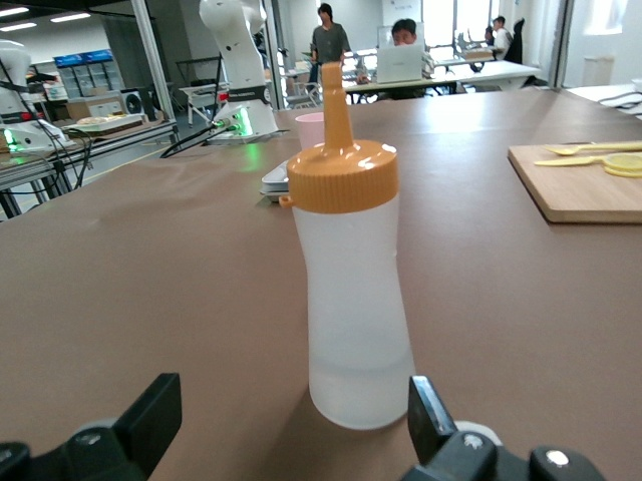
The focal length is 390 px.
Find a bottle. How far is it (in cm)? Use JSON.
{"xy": [351, 292], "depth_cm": 18.7}
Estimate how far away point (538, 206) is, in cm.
50.1
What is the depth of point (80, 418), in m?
0.256
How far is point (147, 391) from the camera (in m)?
0.132
